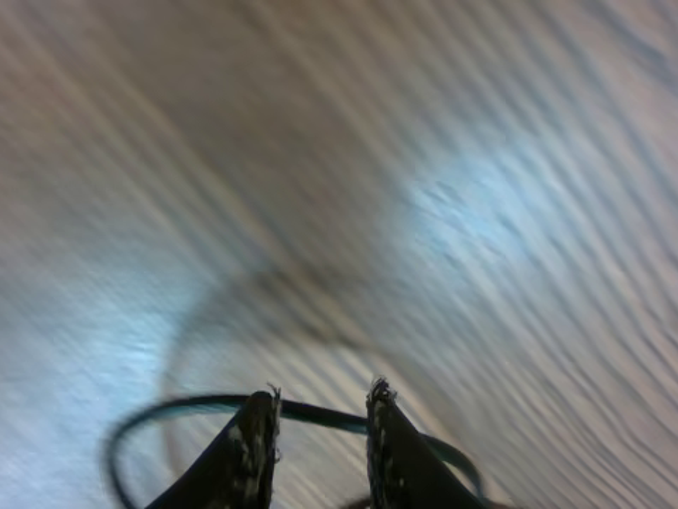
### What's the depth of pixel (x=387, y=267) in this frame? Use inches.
6.0 inches

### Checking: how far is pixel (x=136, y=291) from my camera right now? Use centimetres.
15.6 centimetres

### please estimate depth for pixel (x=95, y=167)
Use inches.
5.6 inches

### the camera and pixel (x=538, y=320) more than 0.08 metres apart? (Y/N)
Y

